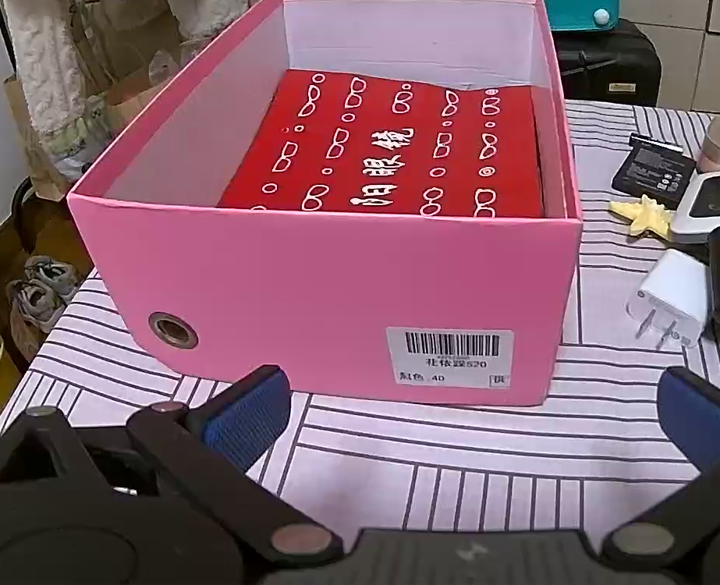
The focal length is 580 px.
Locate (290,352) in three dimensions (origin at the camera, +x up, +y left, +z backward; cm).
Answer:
(-2.7, 3.1, -25.6)

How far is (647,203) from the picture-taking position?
0.33 meters

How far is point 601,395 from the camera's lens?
0.26m

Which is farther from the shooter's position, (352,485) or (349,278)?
(352,485)

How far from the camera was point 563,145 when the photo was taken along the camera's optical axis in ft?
0.74

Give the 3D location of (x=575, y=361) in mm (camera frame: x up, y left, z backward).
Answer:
(-35, -105, -274)

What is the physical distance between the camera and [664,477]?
0.725 feet

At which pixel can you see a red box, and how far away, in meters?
(395, 152), 0.382 meters

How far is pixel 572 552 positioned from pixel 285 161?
0.37m

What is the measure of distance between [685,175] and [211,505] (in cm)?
39.5

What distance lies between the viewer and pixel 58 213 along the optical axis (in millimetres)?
1610

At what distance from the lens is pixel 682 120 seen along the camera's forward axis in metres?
0.42

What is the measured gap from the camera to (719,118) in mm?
370

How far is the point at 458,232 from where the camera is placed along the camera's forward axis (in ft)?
0.61

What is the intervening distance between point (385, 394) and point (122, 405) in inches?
5.44

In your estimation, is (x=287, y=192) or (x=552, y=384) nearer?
(x=552, y=384)

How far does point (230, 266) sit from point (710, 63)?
3.806 ft

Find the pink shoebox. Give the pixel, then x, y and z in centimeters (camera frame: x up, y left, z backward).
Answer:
[337, 285], at (0.3, 0.8, -21.5)

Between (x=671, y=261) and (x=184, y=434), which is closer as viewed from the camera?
(x=184, y=434)
